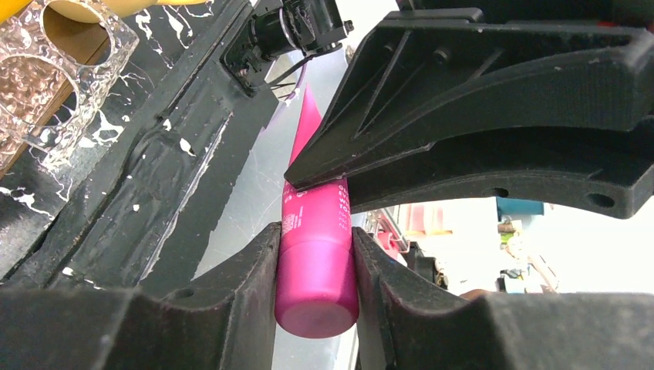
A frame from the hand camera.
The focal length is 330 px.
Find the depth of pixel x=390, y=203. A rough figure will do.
15cm

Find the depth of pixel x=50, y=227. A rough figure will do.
26cm

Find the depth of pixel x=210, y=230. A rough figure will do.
40cm

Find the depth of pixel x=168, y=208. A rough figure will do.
35cm

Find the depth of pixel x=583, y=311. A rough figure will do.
3cm

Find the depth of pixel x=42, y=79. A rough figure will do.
24cm

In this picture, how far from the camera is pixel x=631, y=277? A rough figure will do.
216cm

